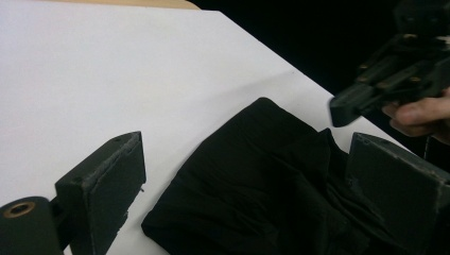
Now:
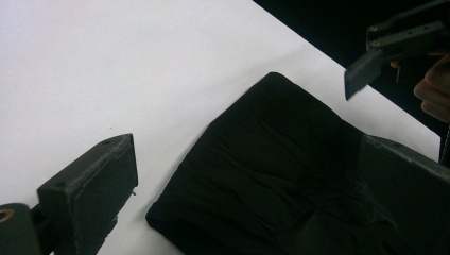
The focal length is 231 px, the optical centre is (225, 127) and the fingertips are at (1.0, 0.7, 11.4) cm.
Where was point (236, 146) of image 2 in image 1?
[224, 162]
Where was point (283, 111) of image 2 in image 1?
[271, 132]
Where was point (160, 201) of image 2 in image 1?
[155, 210]
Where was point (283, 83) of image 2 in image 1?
[271, 108]
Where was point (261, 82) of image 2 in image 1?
[251, 106]
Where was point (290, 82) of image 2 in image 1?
[277, 107]
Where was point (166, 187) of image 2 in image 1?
[159, 198]
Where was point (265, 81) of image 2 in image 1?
[255, 105]
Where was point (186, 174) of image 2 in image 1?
[178, 187]
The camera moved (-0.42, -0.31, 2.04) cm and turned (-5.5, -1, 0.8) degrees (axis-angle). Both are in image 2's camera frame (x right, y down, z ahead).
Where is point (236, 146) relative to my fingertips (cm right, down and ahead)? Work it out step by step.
Same point in image 1: (224, 162)
Lens distortion: small
With the camera's turn undone = (224, 162) rotated by (5.5, 1, -0.8) degrees = (228, 140)
Disparity in x = 228 − 236 = -8 px, too small to triangulate
Estimated depth ≈ 18.7 cm
Right of the camera = (x − centre x) × depth ÷ focal length = (236 − 225) × 18.7 ÷ 231 = 0.9 cm
Down from the camera = (y − centre y) × depth ÷ focal length = (146 − 127) × 18.7 ÷ 231 = 1.5 cm
From the fingertips = (right, down, depth) − fingertips = (0.9, 1.5, 18.7) − (1.0, 0.7, 11.4) = (-0.1, 0.8, 7.3) cm
Is that point where the fingertips would close? no
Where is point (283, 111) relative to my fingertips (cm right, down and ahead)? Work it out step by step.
Same point in image 1: (271, 132)
Lens distortion: small
With the camera's turn undone = (271, 132) rotated by (5.5, 1, -0.8) degrees = (275, 109)
Disparity in x = 275 − 283 = -8 px, too small to triangulate
Estimated depth ≈ 24.3 cm
Right of the camera ≈ 6.2 cm
Down from the camera ≈ -1.8 cm
From the fingertips = (right, down, depth) − fingertips = (6.2, -1.8, 24.3) − (1.0, 0.7, 11.4) = (5.2, -2.5, 12.9) cm
Is that point where the fingertips would close? no
